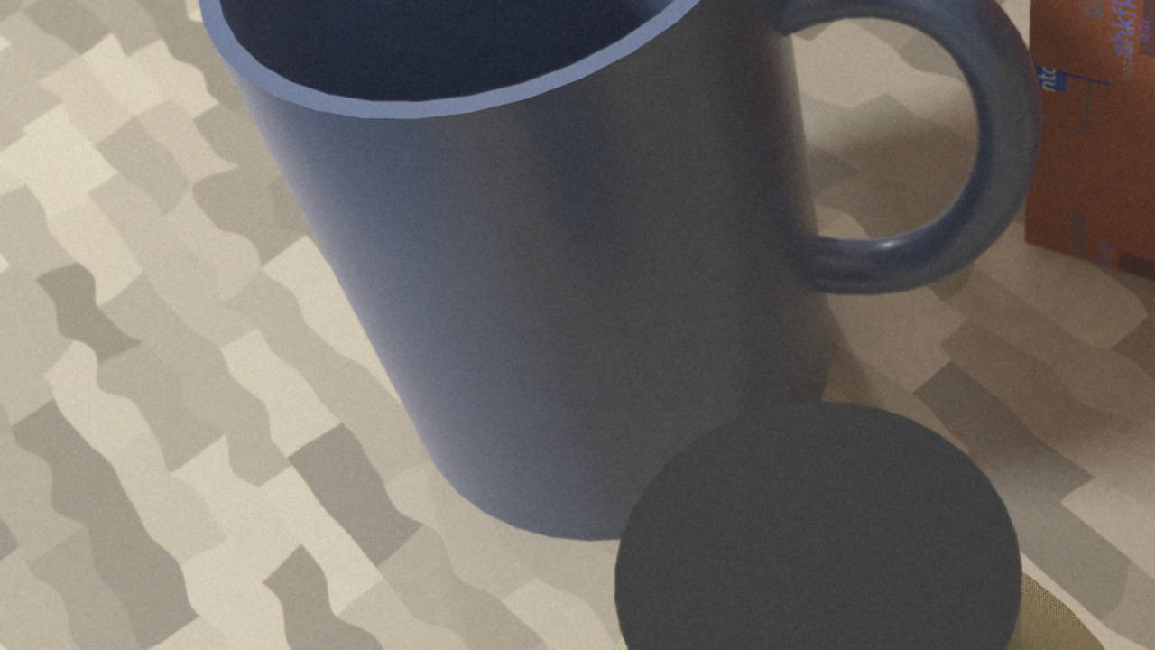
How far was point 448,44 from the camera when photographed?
0.917ft

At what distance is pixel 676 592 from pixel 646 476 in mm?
144

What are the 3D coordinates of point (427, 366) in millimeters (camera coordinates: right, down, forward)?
(-24, 7, 243)

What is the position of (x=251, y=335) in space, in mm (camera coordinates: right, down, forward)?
(-69, 2, 323)

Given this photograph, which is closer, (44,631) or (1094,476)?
(1094,476)

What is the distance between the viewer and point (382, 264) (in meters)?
0.223

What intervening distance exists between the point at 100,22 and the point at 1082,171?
0.259m

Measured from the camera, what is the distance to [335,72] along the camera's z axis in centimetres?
26.1

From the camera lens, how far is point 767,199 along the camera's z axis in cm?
23.1

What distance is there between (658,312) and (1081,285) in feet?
0.330

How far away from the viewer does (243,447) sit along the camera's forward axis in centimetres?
30.4

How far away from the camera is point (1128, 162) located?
0.262 m

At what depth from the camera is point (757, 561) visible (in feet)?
0.375

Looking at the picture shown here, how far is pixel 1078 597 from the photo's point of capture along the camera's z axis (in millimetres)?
248

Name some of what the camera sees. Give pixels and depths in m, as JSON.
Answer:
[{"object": "mug", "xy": [595, 216], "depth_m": 0.209}]

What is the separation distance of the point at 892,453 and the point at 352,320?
0.214 metres

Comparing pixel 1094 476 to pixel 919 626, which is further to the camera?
pixel 1094 476

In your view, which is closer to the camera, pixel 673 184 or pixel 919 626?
pixel 919 626
